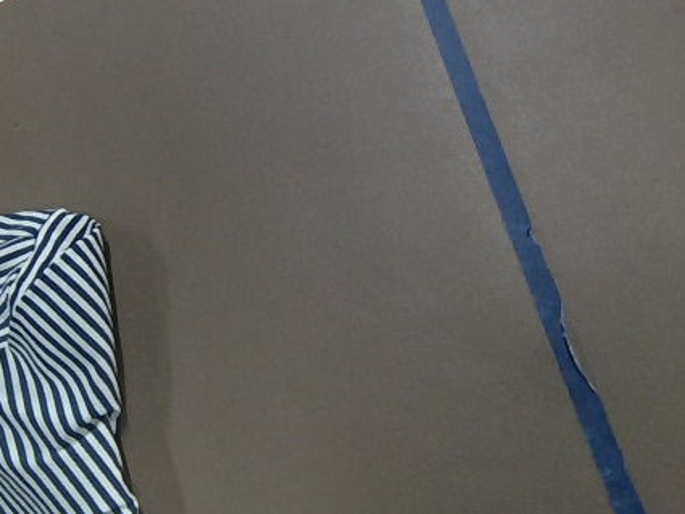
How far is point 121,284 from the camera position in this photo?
1.130 ft

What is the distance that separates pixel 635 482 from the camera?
0.888 ft

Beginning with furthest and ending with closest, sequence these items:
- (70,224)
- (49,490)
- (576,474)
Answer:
(70,224) > (49,490) > (576,474)

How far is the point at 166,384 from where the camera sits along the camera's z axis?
325 mm

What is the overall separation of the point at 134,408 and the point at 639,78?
0.839 ft

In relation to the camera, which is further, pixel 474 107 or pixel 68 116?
pixel 68 116

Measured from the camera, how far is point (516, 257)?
304 millimetres

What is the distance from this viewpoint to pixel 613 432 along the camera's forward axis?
0.277 m

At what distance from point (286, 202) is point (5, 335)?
150 millimetres

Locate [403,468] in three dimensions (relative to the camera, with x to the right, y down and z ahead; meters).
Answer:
(0.024, 0.083, 0.290)

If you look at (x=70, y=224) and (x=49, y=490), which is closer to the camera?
(x=49, y=490)

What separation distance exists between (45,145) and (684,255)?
0.298 metres

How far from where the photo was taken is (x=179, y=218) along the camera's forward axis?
346 millimetres

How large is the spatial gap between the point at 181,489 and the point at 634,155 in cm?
23.1

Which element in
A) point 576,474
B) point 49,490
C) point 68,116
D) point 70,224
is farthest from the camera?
point 68,116

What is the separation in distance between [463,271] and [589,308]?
5.0 centimetres

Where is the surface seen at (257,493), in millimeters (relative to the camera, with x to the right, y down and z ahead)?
(-35, 98, 301)

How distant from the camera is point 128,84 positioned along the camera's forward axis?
373 millimetres

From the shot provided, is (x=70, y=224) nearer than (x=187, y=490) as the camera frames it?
No

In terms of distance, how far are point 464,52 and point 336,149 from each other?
0.229 ft

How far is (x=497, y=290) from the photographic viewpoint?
0.302 metres

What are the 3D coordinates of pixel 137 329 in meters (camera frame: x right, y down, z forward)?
(-0.094, 0.033, 0.336)

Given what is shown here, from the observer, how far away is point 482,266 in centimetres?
30.7
